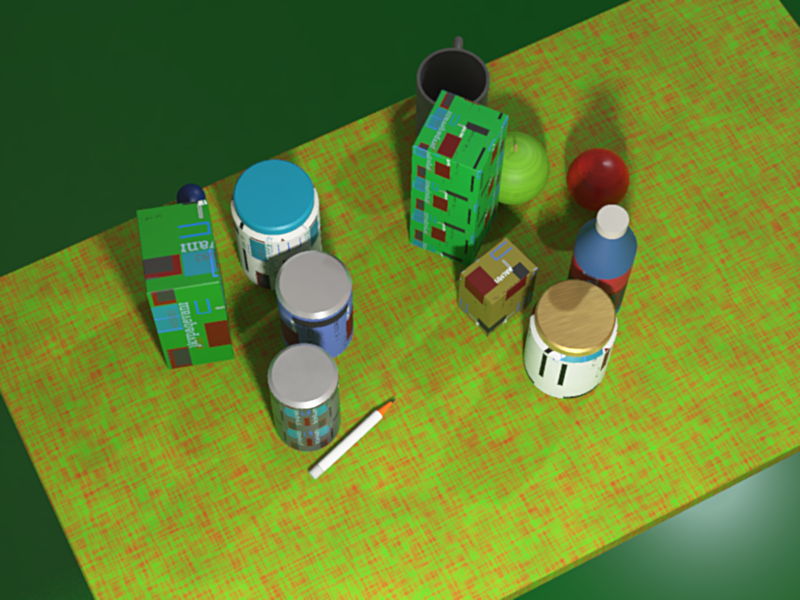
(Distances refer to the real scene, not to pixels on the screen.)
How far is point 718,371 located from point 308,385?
433 millimetres

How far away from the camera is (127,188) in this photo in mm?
2866

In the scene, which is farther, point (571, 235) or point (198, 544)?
point (571, 235)

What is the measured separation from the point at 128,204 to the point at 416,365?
1.243 meters

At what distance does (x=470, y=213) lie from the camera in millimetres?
1672

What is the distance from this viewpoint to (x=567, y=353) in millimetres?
1615

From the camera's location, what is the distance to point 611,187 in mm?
1753

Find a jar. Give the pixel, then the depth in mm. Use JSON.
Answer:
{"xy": [570, 338], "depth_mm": 1615}

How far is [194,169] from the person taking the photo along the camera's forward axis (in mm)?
2884

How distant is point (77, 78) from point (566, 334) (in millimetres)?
1582

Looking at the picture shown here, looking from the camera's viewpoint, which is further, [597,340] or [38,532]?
[38,532]

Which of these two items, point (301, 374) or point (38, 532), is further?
point (38, 532)

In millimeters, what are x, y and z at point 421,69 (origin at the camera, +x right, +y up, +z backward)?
(22, 239, -1765)

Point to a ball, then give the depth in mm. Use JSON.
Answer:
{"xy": [190, 194], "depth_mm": 1775}

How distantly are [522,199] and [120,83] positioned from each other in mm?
1363

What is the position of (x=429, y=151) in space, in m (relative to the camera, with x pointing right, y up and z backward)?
(0.028, 0.140, -1.605)

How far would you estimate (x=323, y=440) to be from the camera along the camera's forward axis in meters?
1.664

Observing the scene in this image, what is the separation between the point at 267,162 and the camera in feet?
5.490

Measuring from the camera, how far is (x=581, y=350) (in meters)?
1.610
